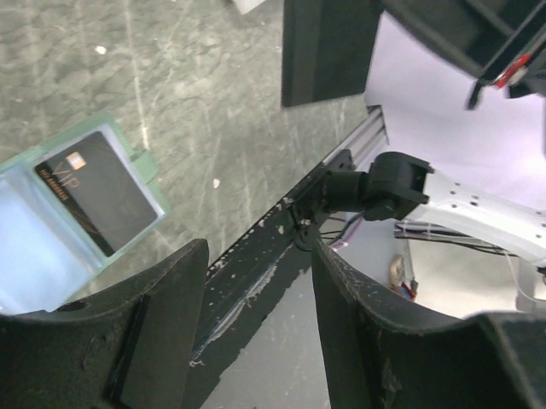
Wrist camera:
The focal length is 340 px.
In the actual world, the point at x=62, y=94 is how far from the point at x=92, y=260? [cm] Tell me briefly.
The distance of the point at x=62, y=94 from the point at x=92, y=260 is about 12.7 cm.
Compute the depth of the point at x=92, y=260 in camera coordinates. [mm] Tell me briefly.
The point at x=92, y=260 is at a depth of 257 mm.
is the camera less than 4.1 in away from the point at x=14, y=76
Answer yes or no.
no
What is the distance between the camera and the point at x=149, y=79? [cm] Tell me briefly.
The range from the camera to the point at x=149, y=79 is 29.9 cm.
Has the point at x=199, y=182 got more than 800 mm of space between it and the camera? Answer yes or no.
no
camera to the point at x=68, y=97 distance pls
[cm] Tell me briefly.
The point at x=68, y=97 is at a depth of 24.8 cm.
